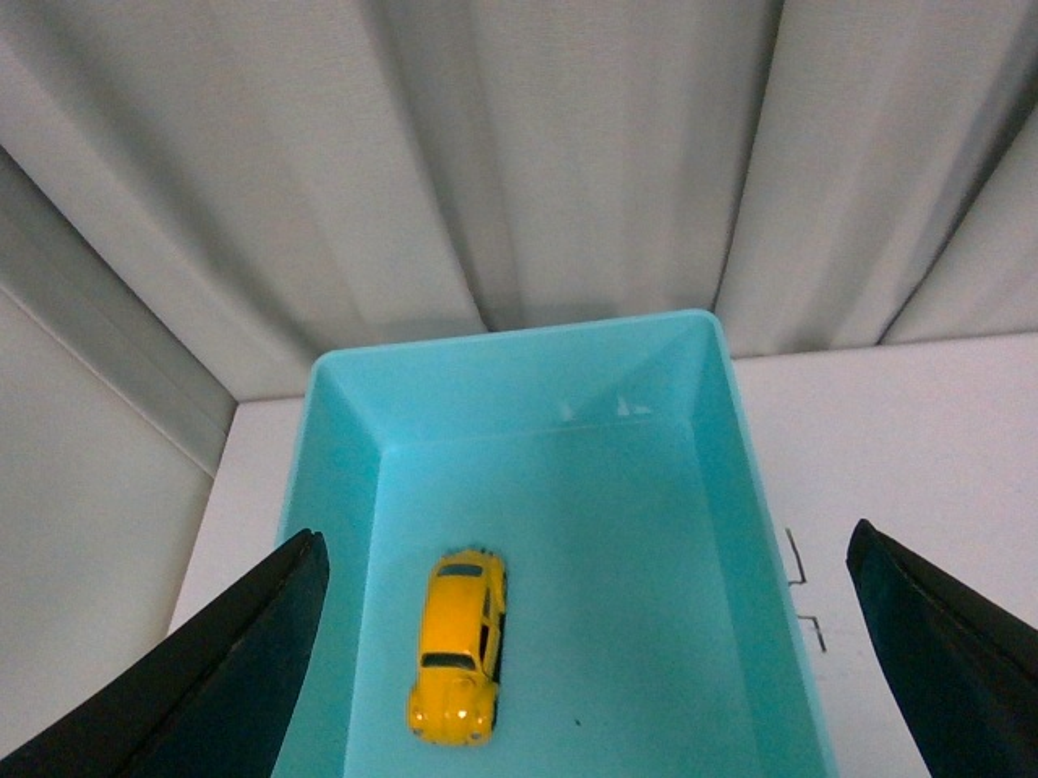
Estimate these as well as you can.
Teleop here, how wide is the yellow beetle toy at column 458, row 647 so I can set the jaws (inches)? 1.8 in
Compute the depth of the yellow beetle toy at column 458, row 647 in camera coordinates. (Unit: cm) 33.4 cm
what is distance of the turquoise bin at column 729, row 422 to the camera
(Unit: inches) 13.5 in
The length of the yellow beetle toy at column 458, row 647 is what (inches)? 4.0 in
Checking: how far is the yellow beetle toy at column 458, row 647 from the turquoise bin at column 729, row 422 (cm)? 18.5 cm
